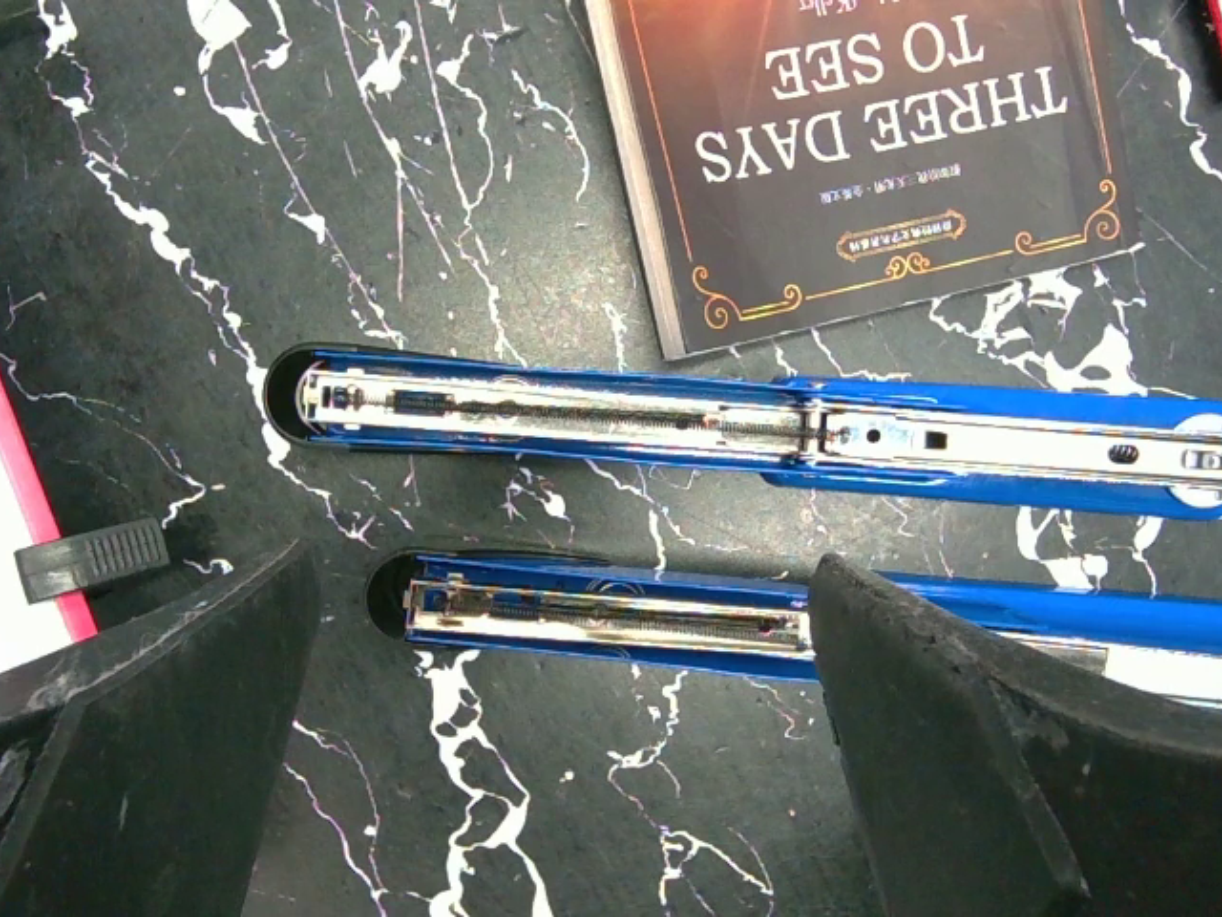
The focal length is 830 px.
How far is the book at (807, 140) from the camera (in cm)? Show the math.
Physical size ≈ 14.3 cm
Edges: (624, 181), (1103, 76)
Size in the image = √((1103 − 624)² + (181 − 76)²) = 490 px
Distance = focal length × physical size / size in the image = 830 × 14.3 / 490 = 24.2 cm
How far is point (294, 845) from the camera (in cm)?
24.3
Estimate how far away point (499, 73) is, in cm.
23.2
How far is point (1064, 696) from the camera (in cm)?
8.1
